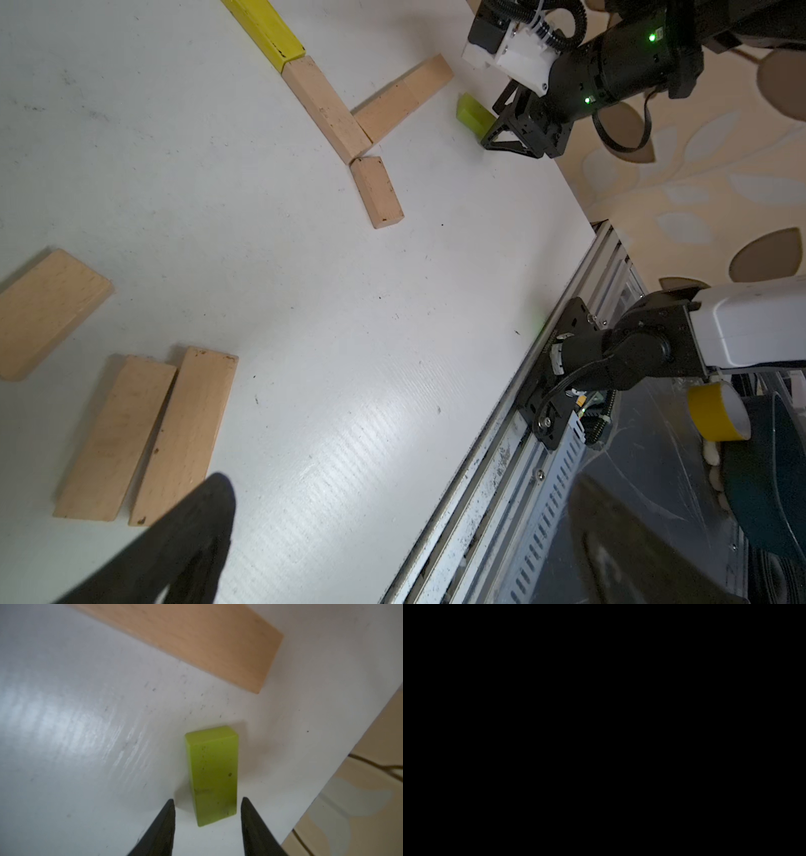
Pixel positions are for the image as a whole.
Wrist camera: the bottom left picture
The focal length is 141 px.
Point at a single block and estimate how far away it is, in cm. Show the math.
Location: (212, 774)
Endpoints: (210, 728), (221, 819)
Span in the image = √((221 - 210)² + (819 - 728)²) = 92 px
True span ≈ 5.8 cm
Distance = focal length · true span / span in the image = 141 · 5.8 / 92 = 8.9 cm
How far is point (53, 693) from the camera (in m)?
0.061
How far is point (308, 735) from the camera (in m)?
0.130
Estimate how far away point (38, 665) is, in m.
0.057
